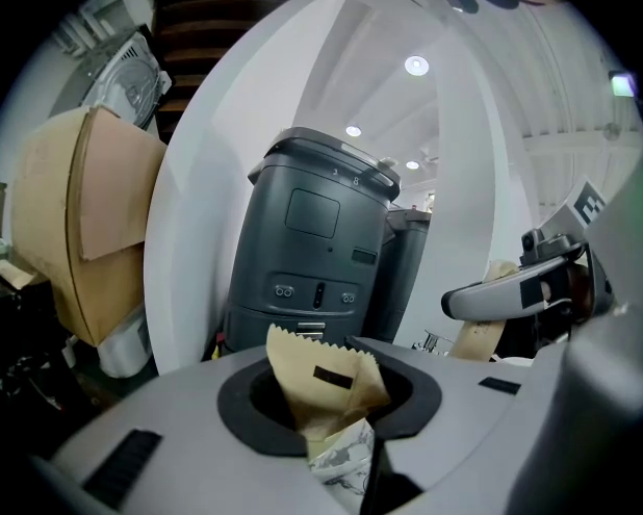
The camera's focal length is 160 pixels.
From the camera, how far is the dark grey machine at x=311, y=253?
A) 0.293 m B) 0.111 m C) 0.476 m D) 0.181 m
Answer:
C)
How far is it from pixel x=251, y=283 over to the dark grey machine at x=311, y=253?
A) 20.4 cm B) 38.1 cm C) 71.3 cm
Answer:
A)
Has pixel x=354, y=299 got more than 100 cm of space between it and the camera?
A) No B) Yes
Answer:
A)
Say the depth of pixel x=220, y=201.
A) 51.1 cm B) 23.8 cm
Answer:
A)
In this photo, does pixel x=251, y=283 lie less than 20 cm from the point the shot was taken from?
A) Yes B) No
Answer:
B)
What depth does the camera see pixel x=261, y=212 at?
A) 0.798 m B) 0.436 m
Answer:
B)
